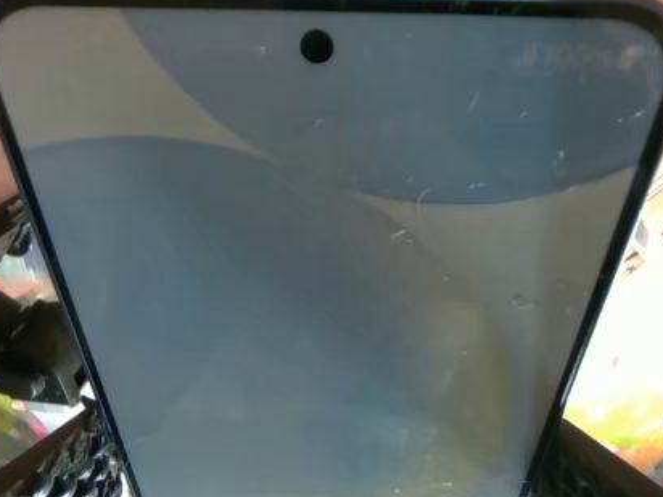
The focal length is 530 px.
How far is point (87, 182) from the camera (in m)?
0.064
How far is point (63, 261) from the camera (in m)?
0.069
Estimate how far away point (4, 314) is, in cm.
44.5
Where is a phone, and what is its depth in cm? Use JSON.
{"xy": [335, 164], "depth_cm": 6.1}
